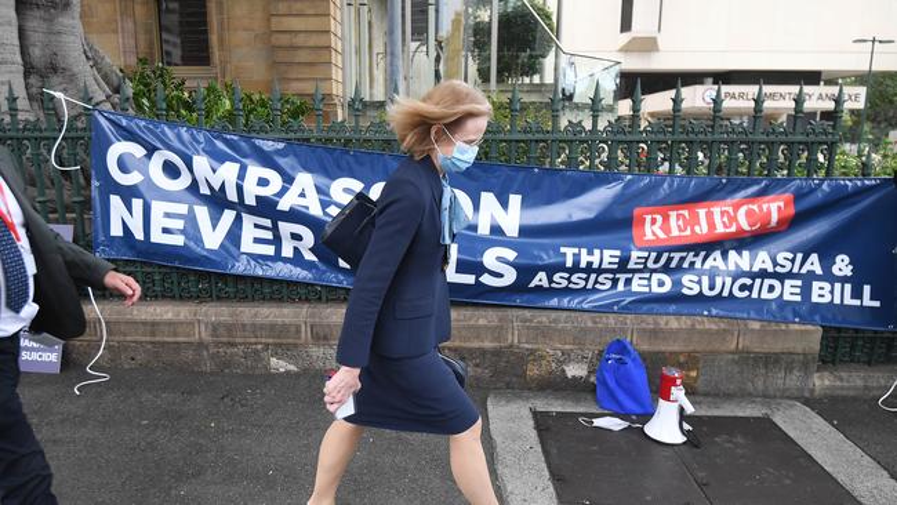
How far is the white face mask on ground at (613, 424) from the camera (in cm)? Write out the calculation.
Edge pixels: (577, 419), (641, 427)
Real span ≈ 38.6 cm
Apparent span = √((641 - 577)² + (427 - 419)²) = 64 px
Focal length ≈ 650 px
Distance from the camera = focal length · real span / apparent span = 650 · 38.6 / 64 = 392.0 cm
